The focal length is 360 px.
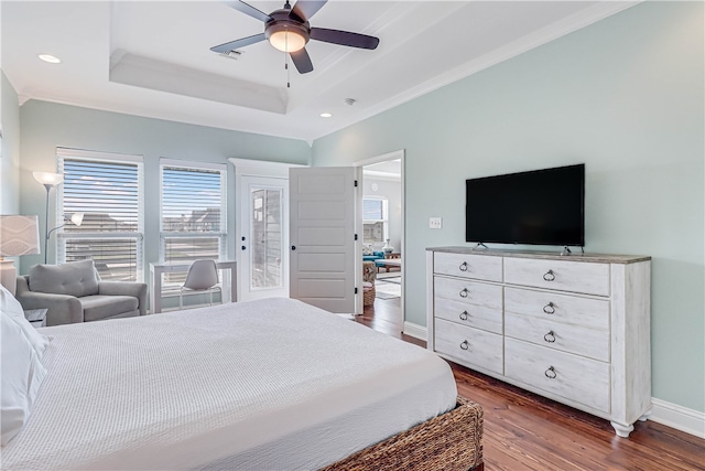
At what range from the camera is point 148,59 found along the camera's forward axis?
12.0 feet

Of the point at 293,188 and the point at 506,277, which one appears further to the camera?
the point at 293,188

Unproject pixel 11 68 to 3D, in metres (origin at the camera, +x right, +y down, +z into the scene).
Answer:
(-3.09, -1.51, 3.27)

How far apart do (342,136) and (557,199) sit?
131 inches

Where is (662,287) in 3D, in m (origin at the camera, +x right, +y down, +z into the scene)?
(1.89, 0.32, 2.20)

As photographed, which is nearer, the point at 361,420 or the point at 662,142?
the point at 361,420

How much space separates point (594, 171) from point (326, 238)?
3182 mm

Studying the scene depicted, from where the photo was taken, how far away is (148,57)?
3.63 meters

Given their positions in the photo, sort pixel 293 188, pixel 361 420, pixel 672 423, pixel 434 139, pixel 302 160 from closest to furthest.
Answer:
pixel 361 420, pixel 672 423, pixel 434 139, pixel 293 188, pixel 302 160

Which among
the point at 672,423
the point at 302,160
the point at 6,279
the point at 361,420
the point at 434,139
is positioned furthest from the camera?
the point at 302,160

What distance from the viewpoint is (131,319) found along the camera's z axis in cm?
211

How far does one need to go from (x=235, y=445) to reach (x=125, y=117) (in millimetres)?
4689

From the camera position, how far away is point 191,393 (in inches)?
45.8

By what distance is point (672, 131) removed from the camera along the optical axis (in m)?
2.16

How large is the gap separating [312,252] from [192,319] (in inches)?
113

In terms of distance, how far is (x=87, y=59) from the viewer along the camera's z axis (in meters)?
3.13

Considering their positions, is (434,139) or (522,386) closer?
(522,386)

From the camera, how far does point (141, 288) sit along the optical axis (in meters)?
3.75

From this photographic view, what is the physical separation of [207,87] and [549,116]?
3487 mm

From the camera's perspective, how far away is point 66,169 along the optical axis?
4.15 meters

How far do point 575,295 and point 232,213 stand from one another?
437 cm

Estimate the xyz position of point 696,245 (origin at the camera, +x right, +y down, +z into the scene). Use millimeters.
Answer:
(1977, 57, 2072)

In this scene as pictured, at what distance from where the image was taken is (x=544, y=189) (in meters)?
2.57
